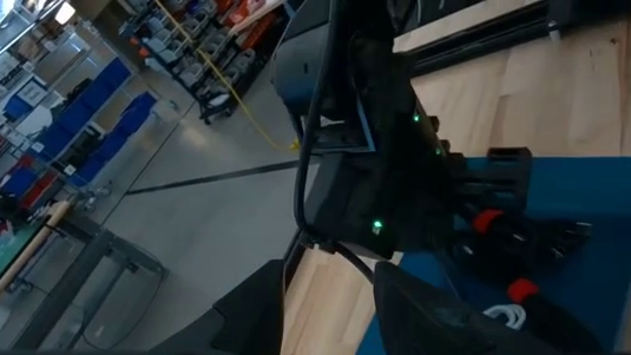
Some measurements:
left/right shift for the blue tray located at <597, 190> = right: 11 in
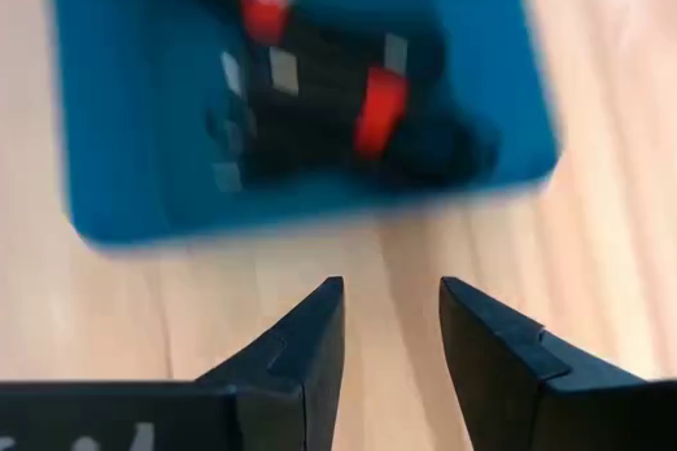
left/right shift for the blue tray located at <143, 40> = left: 5 in
